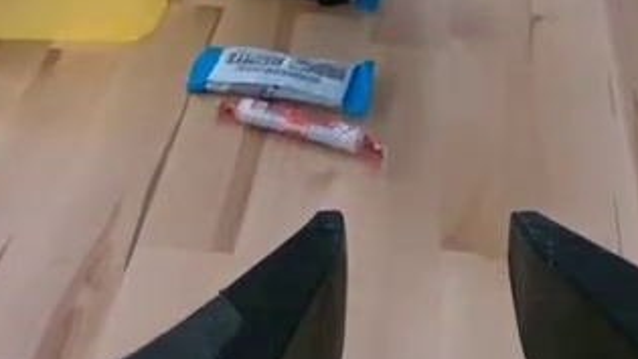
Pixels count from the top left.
(1) Judging from the image, how far is the point at (x=75, y=175) from the pinkish-copper stick at (x=306, y=132), in inches? Roughly is fine.
Solution: Roughly 4in.
(2) depth from camera for the point at (x=82, y=128)
(Unit: inches) Roughly is fine.
Solution: Roughly 13in.
(3) How much distance separates the camera from the pinkish-copper stick at (x=306, y=132), in inches? Roughly is fine.
Solution: Roughly 12in.
(4) Please tell me the depth of the point at (x=197, y=187) as seen from the camera. (Unit: inches) Roughly is fine.
Solution: Roughly 12in.
